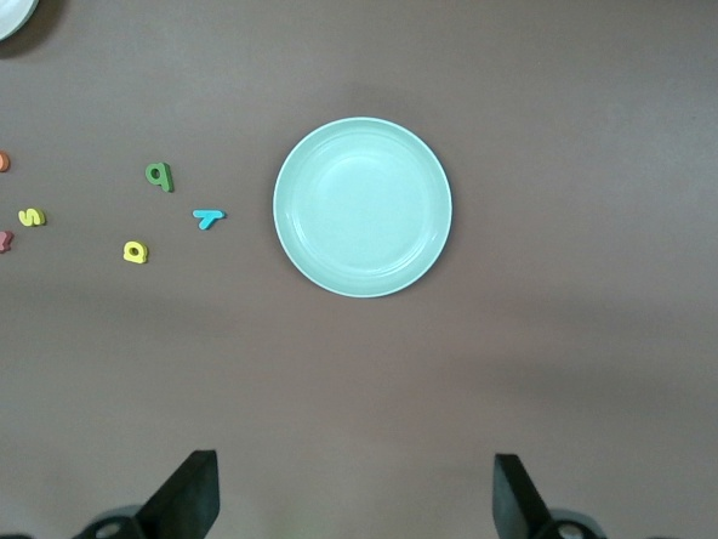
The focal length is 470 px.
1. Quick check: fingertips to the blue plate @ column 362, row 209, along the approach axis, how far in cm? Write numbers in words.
thirty-nine centimetres
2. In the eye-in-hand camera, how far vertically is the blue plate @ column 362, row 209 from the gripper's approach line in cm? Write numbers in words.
up by eleven centimetres
